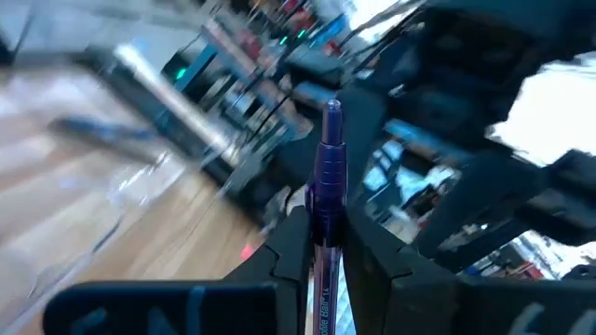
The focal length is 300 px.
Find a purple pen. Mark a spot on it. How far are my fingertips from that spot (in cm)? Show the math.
Where the fingertips would meet: pixel (328, 222), depth ≈ 11.0 cm
Purple pen: pixel (326, 194), depth ≈ 9.3 cm
Forward = object depth - fingertip depth = 9.3 - 11.0 = -1.7 cm
Right of the fingertips ≈ -0.2 cm
Down from the fingertips ≈ -1.1 cm
Total distance = √(forward² + right² + down²) = √((-1.7)² + (-0.2)² + (-1.1)²) = 2.0 cm
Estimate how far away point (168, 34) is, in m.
3.363
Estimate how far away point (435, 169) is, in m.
0.194
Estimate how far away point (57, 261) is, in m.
0.276
